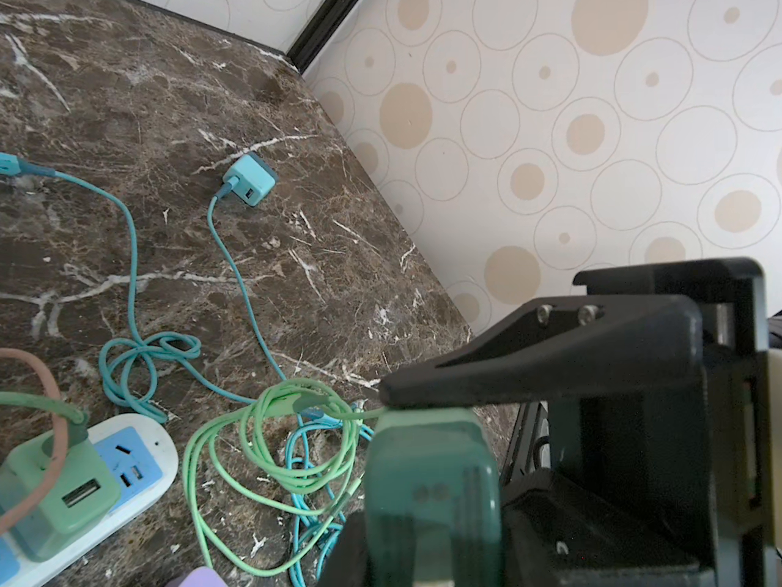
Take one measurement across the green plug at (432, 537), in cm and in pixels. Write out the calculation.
True size: about 2.6 cm
Edge pixels: (365, 541), (501, 534)
Apparent size = sqrt((501 - 365)^2 + (541 - 534)^2) = 136 px
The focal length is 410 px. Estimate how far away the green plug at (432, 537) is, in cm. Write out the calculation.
Depth = focal length * true size / apparent size = 410 * 2.6 / 136 = 7.8 cm
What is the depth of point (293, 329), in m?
0.41
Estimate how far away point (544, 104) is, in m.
0.67
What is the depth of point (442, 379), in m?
0.10
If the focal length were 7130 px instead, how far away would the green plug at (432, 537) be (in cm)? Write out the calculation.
Depth = focal length * true size / apparent size = 7130 * 2.6 / 136 = 136.3 cm
